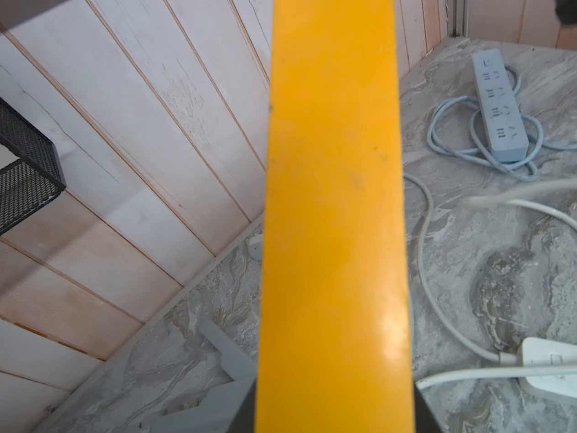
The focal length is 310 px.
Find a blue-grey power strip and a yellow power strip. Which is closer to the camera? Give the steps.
Blue-grey power strip: pixel (499, 107), depth ≈ 44.0 cm
Yellow power strip: pixel (332, 149), depth ≈ 6.1 cm
Depths: 6.1 < 44.0
Answer: yellow power strip
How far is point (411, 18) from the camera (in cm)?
61.5
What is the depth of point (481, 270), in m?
0.349
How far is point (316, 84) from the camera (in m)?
0.063
